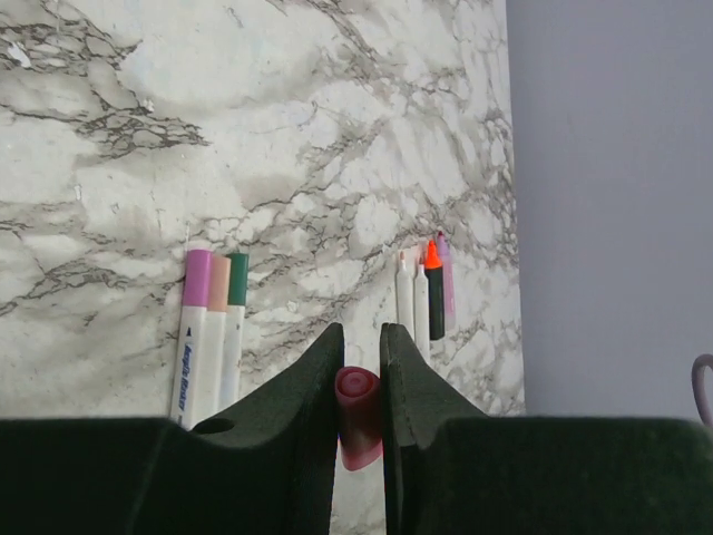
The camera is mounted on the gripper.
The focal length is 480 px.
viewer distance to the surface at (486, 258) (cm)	61.6
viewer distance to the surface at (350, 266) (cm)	38.4
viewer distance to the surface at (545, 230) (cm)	73.1
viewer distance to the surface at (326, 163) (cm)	36.3
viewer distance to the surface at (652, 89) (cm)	63.5
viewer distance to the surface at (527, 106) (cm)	73.5
